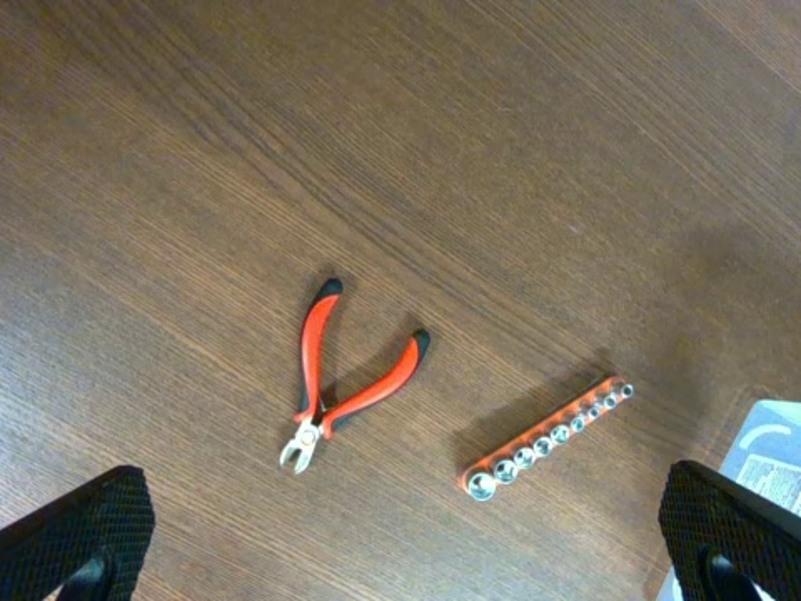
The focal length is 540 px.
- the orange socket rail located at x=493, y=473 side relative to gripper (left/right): Right
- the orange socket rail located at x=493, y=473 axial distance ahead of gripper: 175mm
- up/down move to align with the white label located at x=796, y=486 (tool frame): Down by 150mm
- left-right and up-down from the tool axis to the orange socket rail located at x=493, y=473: Right by 49mm and down by 162mm
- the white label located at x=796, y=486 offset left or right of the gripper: Right by 214mm
